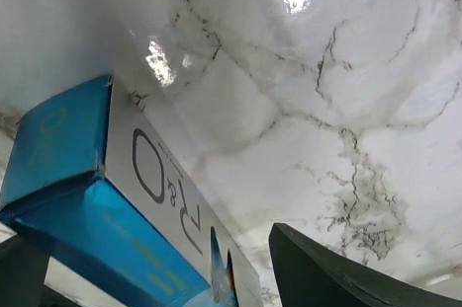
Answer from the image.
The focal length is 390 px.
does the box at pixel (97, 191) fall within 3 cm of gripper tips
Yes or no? No
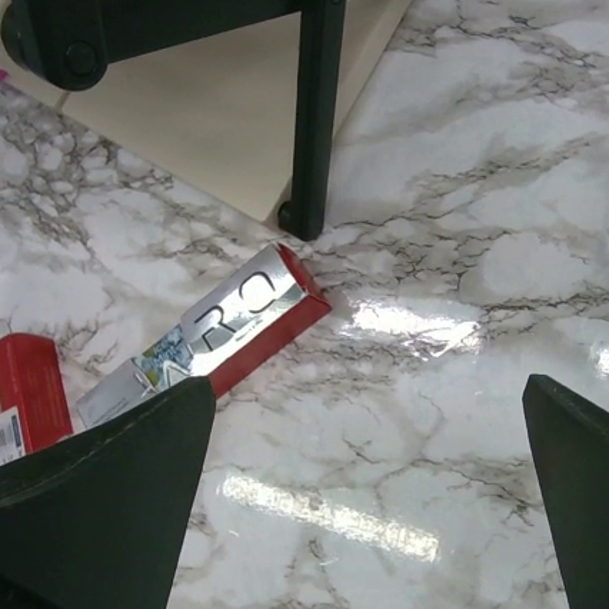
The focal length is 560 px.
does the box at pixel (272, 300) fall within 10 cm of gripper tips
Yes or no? No
